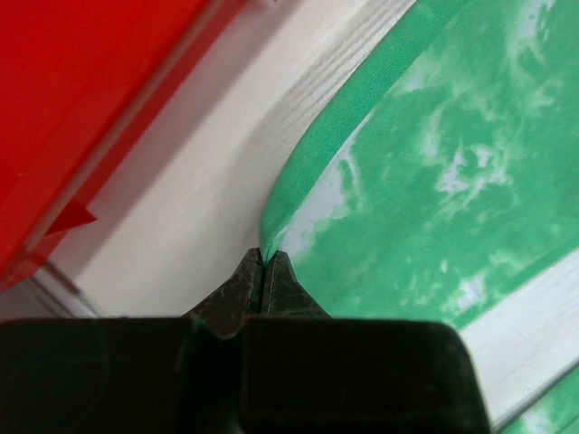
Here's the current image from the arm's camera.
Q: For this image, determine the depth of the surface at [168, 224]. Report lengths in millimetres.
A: 192
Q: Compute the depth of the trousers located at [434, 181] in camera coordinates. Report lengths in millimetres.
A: 173
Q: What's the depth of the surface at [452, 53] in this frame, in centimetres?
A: 16.4
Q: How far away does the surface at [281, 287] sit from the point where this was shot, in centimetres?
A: 10.2
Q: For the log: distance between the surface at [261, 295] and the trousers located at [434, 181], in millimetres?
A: 115
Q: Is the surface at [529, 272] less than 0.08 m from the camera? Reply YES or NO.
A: NO
